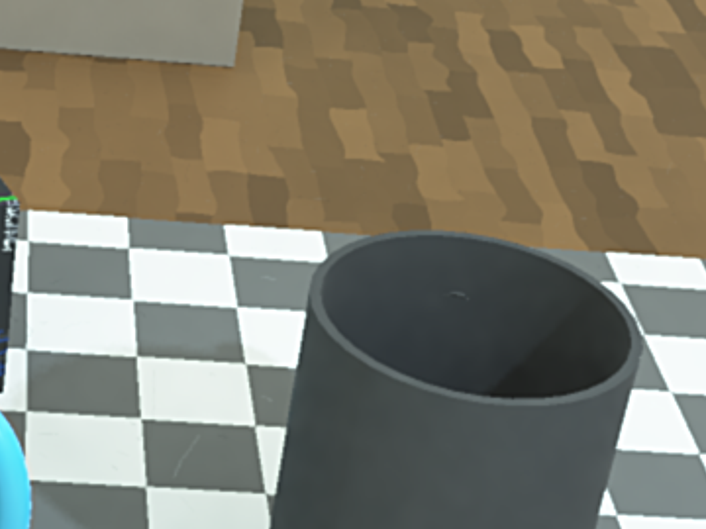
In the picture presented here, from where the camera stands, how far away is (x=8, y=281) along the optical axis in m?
0.675

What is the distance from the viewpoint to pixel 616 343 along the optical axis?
579 mm

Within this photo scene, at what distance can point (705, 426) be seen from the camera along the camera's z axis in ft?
2.461

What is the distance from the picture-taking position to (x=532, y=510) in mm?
547

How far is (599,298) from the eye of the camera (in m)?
0.587

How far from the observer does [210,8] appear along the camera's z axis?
2910 mm

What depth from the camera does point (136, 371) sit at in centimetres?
72.3

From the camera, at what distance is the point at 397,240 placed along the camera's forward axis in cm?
59.5

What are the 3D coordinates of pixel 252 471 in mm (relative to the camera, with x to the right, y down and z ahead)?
(-33, 67, 682)

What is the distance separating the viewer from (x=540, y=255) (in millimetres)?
598
